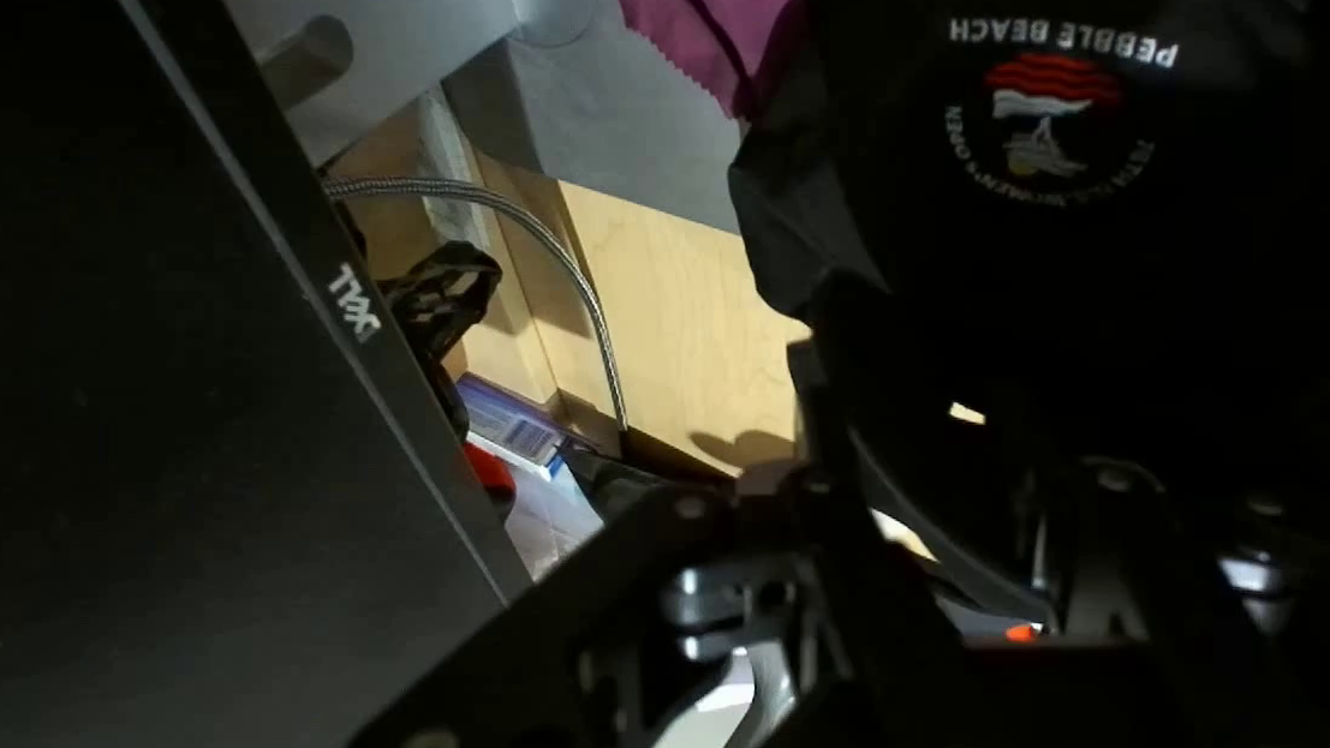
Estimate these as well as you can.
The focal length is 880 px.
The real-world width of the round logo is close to 4.4 cm.
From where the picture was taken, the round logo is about 22.7 cm away.
